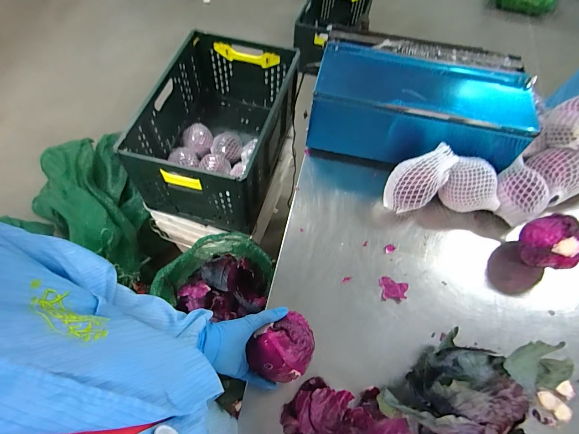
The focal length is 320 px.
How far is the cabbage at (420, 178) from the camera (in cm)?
75.7
